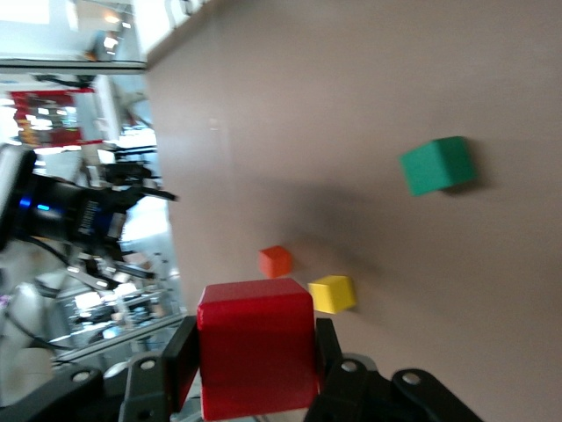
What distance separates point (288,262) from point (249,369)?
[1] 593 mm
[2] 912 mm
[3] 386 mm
[1]

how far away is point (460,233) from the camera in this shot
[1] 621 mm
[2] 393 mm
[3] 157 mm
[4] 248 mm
[2]

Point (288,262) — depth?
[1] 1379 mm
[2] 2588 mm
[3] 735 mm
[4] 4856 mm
[3]

